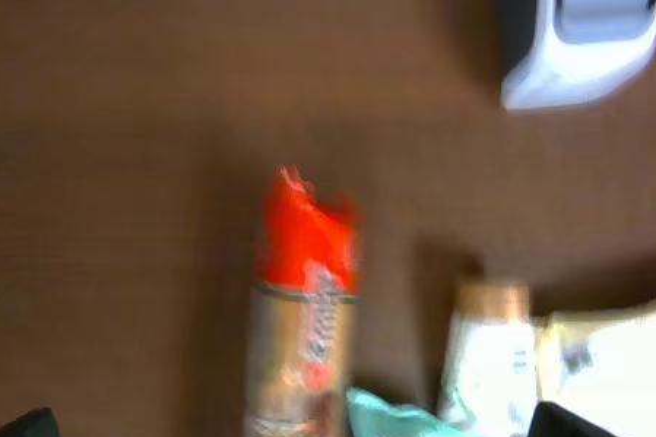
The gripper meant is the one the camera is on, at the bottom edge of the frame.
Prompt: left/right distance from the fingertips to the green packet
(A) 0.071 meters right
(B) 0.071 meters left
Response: (A) 0.071 meters right

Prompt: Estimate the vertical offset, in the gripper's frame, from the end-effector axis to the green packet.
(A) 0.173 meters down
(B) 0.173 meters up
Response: (A) 0.173 meters down

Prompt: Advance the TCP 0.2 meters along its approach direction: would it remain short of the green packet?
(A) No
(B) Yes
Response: (A) No

